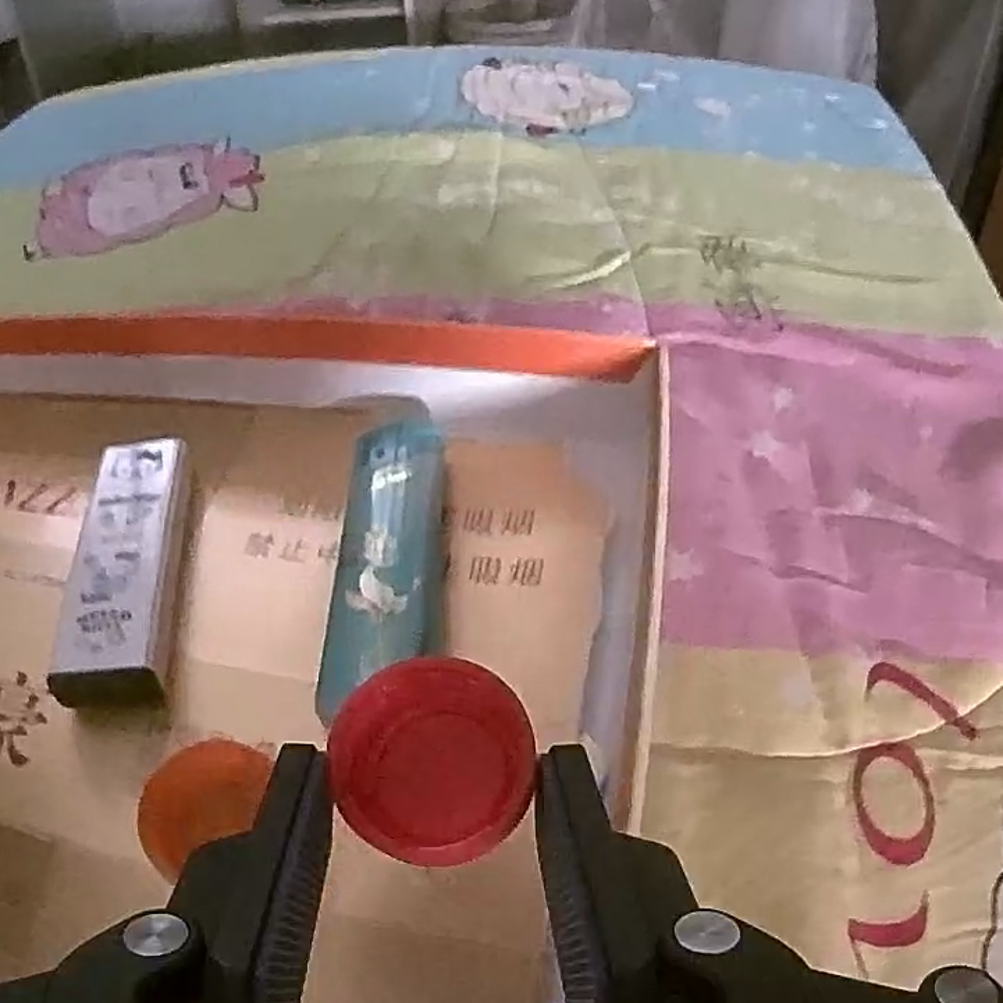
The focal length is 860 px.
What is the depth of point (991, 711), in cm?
16.5
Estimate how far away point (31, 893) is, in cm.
15.3
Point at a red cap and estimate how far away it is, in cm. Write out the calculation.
Position in the image: (427, 747)
Edge pixels: (431, 657), (431, 865)
Span in pixels = 865 - 657 = 208 px
Real span ≈ 3.0 cm
Distance from the camera = focal length * real span / span in pixels = 860 * 3.0 / 208 = 12.4 cm
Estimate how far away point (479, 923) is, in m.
0.147
